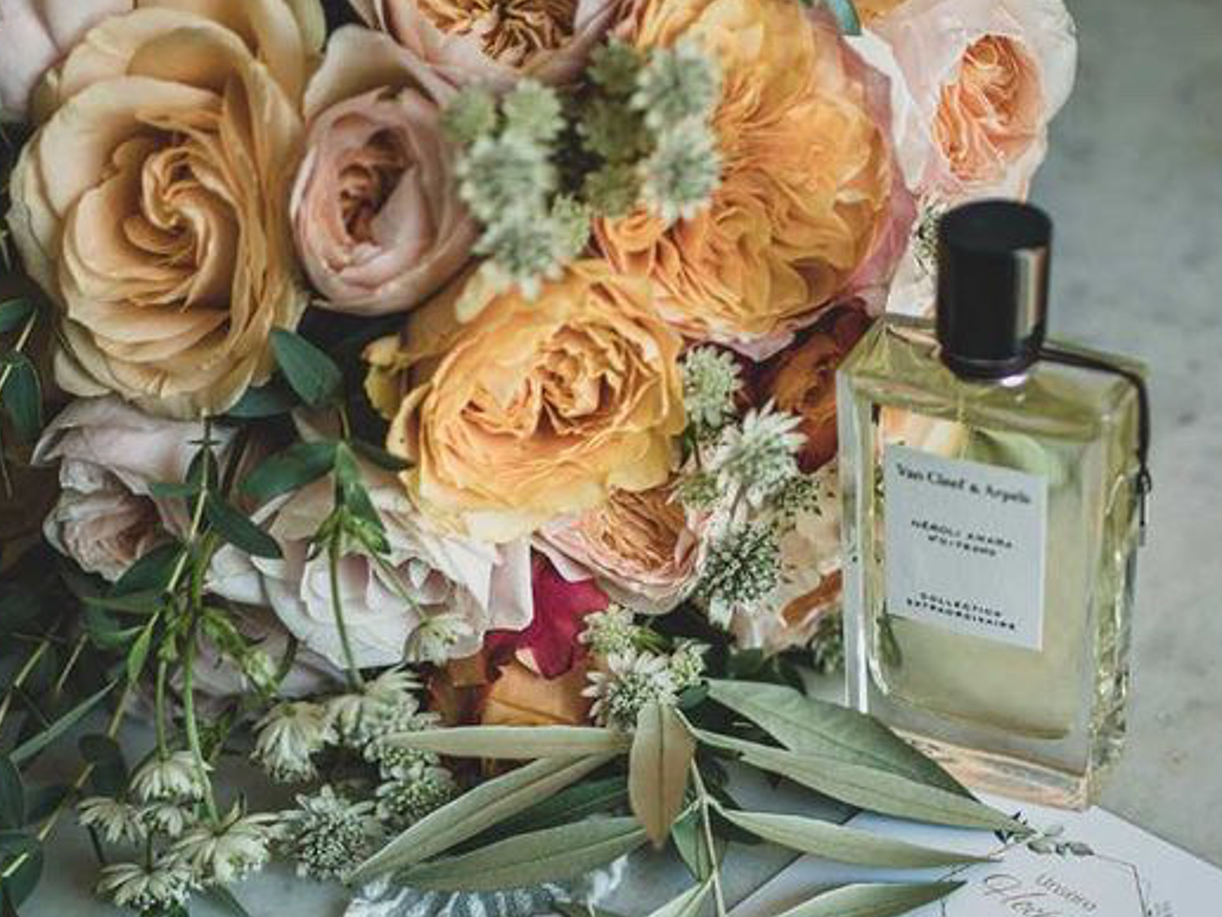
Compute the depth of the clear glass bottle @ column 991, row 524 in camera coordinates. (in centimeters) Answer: 63.8 centimeters
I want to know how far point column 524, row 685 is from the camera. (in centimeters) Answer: 66.9 centimeters
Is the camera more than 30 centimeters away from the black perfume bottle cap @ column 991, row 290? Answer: Yes
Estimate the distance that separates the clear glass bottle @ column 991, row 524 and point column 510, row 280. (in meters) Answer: 0.107 meters
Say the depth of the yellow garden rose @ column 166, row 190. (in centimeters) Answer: 60.1 centimeters
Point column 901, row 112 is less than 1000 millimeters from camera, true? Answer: Yes
